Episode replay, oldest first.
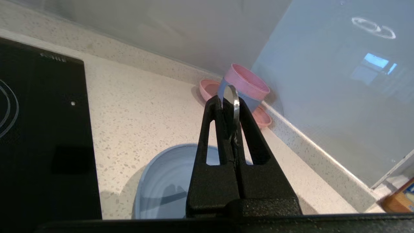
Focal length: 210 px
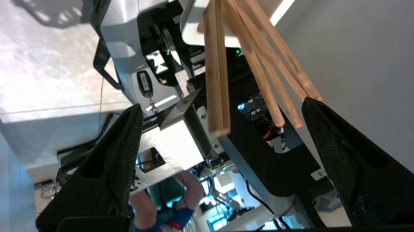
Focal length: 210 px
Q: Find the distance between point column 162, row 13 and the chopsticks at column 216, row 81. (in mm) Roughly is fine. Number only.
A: 425
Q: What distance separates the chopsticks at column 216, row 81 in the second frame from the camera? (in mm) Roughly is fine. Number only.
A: 110
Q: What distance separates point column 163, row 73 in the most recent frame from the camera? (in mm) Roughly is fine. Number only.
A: 670
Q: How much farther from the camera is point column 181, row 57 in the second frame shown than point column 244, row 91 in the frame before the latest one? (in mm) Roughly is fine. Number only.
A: 134
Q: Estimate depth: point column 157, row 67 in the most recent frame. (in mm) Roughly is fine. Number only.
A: 637
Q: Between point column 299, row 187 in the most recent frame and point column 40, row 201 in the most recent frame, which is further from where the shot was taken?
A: point column 40, row 201 in the most recent frame
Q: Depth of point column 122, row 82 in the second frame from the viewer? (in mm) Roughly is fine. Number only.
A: 611
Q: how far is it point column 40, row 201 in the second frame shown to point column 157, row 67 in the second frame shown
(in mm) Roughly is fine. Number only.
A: 1507
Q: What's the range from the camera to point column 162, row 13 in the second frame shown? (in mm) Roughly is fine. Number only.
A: 464
